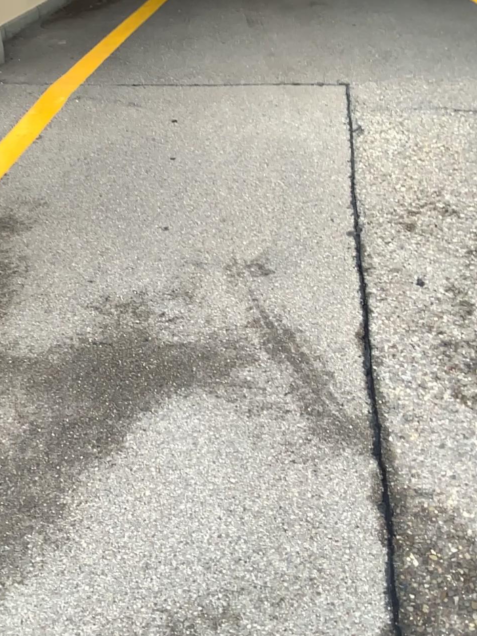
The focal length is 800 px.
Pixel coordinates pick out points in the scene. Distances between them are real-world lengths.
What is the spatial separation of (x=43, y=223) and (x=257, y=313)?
1.08m

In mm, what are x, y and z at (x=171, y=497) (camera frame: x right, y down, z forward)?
(-164, 435, 1964)

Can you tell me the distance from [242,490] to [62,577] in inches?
18.5

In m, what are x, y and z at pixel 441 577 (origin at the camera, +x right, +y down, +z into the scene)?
(0.43, 0.55, 1.76)

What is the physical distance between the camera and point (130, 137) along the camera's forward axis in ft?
12.5

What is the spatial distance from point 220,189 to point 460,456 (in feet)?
5.50

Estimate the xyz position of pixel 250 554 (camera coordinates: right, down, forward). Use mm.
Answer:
(25, 527, 1826)

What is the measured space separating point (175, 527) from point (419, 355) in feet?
3.05

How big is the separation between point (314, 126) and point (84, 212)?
1.29 m

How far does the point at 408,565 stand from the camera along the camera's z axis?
1.79m

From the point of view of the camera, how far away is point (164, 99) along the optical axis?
419cm

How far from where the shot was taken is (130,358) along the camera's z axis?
7.93 ft

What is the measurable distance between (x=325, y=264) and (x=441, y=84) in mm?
1912

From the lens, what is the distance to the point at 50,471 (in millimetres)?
2045

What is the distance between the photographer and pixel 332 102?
4086 millimetres

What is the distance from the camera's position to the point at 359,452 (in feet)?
6.84

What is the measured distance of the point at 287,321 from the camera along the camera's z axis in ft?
8.36

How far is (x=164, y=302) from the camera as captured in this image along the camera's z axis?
2.67 metres
